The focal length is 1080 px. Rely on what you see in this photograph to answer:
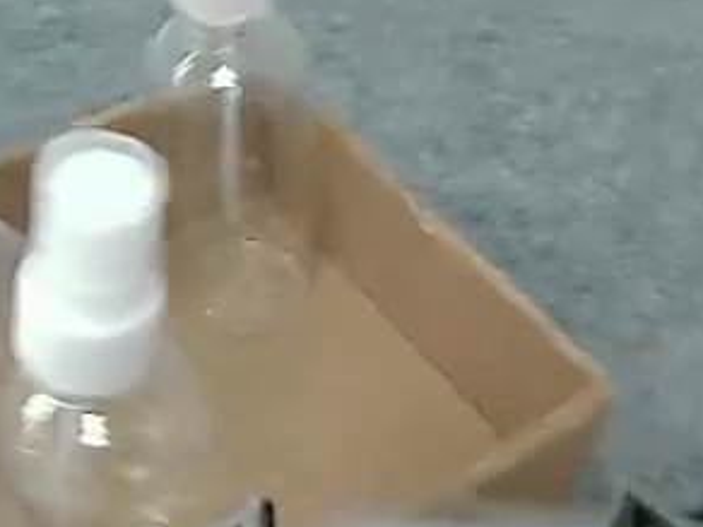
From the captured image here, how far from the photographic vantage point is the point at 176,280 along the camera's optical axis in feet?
1.144

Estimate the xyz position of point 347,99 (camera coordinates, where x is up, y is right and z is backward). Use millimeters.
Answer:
(61, -1, -416)

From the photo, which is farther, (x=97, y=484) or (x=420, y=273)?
(x=420, y=273)

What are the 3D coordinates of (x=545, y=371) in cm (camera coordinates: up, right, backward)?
(-2.8, 5.0, -27.8)

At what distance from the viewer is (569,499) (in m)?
0.294

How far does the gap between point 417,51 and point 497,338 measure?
179 mm

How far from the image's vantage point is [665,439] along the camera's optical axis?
0.313 meters

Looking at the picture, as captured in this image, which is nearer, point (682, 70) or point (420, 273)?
point (420, 273)

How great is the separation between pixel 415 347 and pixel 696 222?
11.7 centimetres

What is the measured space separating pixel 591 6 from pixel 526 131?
89mm

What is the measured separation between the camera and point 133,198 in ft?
0.537

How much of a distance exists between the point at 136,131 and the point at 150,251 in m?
0.164

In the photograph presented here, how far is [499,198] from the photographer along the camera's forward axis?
38.1cm

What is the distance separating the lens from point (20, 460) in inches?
7.84

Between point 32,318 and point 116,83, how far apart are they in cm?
26.0

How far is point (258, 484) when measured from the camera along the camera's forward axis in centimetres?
29.7

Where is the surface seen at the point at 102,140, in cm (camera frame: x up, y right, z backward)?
(1.8, -3.8, -16.9)

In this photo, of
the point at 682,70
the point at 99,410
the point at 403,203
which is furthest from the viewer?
the point at 682,70

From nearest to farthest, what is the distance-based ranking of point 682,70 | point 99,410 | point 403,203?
point 99,410 < point 403,203 < point 682,70

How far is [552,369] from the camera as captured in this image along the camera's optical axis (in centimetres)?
27.5

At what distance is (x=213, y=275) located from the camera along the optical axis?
1.134 feet

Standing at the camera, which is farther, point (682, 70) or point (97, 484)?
point (682, 70)

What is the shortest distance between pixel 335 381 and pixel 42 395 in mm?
144
